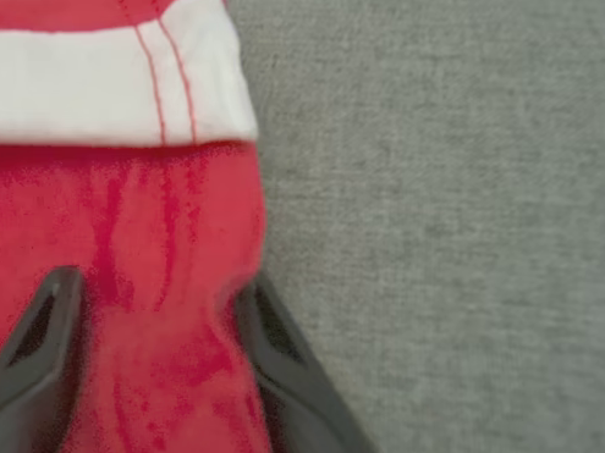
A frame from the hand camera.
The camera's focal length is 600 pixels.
Estimate how far from the lens pixel 368,340 is. Round it.
10 cm
What's the depth to pixel 23,404? Round it.
7 cm
what depth is pixel 581,396 at
Round it.
9 cm
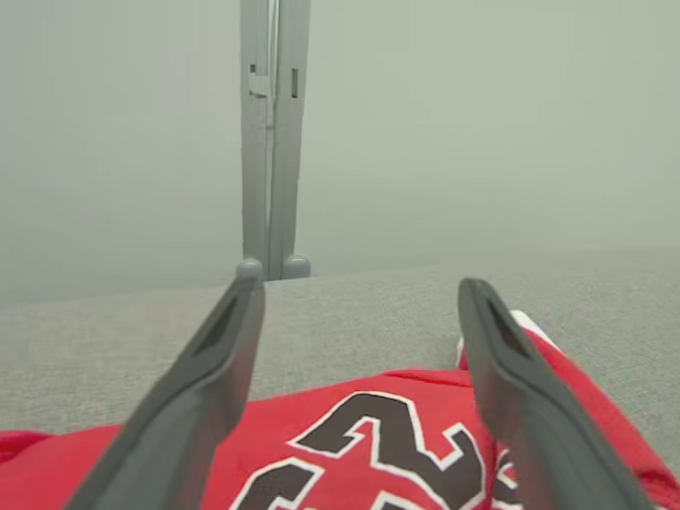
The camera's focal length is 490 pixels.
Estimate how far from the lens pixel 479,339 is. Round it.
9 cm
What's the depth to pixel 635,379? Round it.
31 cm
what depth is pixel 572,184 at
Round it.
83 cm
